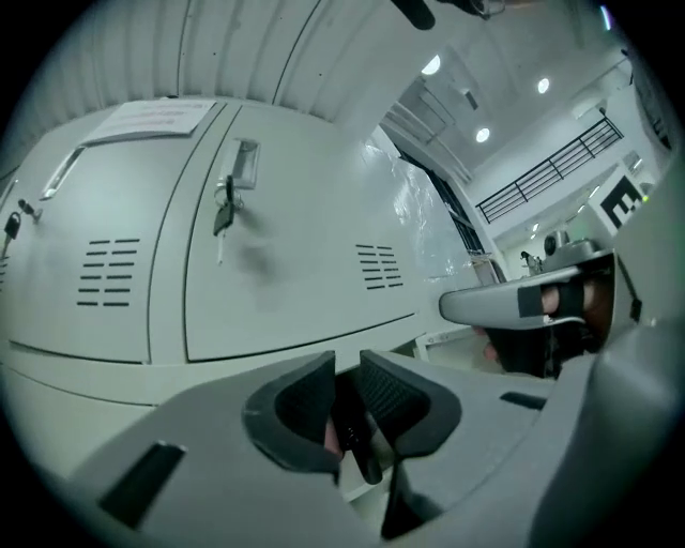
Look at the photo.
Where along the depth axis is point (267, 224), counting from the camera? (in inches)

Somewhere near 5.9 inches.

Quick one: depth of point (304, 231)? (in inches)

It's roughly 6.6 inches from the lens.

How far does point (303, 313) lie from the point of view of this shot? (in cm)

Approximately 13.8 centimeters.

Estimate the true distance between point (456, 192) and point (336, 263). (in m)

About 5.752 meters apart.

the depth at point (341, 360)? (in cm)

I'd estimate 13.8 centimeters.

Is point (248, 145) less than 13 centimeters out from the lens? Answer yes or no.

no

